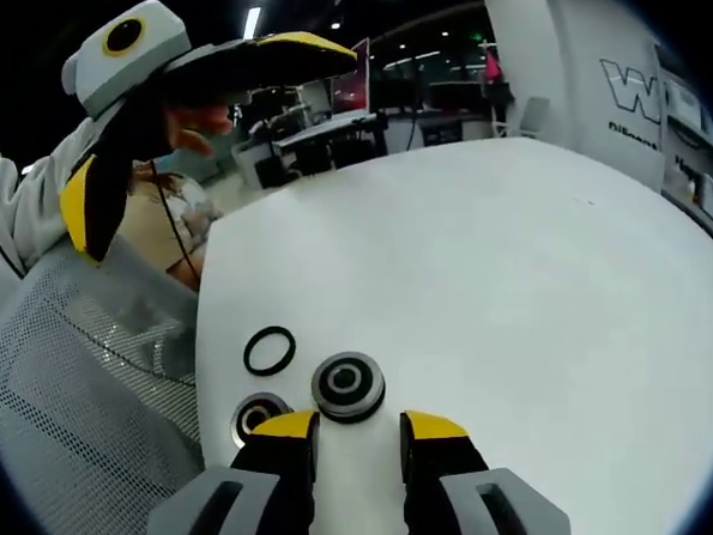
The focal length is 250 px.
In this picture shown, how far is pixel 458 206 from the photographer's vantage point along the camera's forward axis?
0.322 meters

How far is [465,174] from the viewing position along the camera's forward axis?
1.425ft

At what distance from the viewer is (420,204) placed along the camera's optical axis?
0.346 meters

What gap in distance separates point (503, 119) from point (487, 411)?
8.511 feet

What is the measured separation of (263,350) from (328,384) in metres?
0.080

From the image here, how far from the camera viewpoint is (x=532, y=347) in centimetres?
13.8

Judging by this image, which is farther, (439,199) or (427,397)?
(439,199)

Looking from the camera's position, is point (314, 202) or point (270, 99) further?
point (270, 99)

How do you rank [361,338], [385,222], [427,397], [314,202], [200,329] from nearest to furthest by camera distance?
1. [427,397]
2. [361,338]
3. [200,329]
4. [385,222]
5. [314,202]

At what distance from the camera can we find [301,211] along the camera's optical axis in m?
0.406

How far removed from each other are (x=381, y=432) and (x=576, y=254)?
0.875 ft

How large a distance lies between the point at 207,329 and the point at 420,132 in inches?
84.07

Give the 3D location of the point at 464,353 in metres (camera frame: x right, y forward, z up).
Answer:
(0.071, 0.150, -0.056)

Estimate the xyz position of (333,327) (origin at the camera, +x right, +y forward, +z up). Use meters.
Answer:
(-0.018, 0.191, -0.046)

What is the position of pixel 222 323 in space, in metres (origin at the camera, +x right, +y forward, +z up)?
(-0.132, 0.220, -0.053)

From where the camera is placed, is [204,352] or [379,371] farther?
[204,352]

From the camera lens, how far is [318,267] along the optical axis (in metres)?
0.263

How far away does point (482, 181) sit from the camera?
39.4cm

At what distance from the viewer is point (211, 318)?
228 mm

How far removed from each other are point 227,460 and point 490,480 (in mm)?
155

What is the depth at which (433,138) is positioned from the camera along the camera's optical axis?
1.881 m

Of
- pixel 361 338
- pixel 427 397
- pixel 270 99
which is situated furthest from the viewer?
pixel 270 99

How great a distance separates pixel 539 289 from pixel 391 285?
0.135 meters
